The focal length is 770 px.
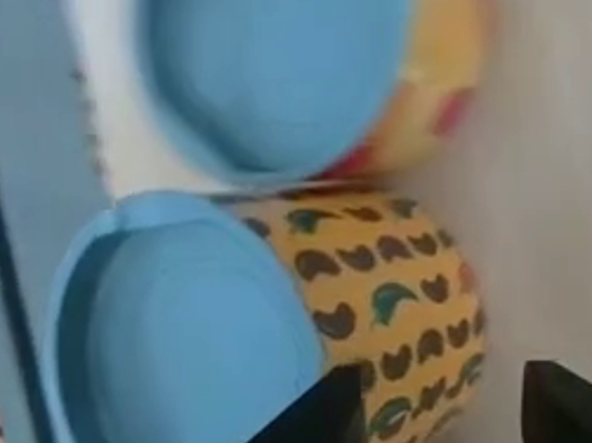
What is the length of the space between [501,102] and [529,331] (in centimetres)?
4.6

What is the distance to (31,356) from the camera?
5.488 ft

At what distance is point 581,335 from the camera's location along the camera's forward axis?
14.2cm

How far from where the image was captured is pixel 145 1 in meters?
0.164

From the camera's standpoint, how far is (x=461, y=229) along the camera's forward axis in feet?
0.512

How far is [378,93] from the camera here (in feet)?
0.432

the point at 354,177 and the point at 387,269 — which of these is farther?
the point at 354,177

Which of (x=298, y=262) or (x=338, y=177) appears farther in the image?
(x=338, y=177)

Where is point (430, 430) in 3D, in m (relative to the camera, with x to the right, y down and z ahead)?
(0.027, 0.041, 0.147)

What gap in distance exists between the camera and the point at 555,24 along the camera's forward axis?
0.141 metres

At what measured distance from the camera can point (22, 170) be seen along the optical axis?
162.9cm

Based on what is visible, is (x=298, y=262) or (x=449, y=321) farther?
(x=449, y=321)

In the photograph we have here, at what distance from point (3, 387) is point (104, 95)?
66.40 inches

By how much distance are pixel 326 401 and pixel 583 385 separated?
3.3 centimetres

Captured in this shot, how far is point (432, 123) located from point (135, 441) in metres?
0.084

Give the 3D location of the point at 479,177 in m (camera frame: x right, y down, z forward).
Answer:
(0.037, -0.009, 0.153)

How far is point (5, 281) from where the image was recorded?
169.9cm

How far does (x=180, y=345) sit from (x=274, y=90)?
5.0cm

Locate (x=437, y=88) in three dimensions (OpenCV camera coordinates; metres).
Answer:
(0.026, -0.024, 0.141)

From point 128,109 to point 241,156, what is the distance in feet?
0.229

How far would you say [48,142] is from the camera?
1574 millimetres
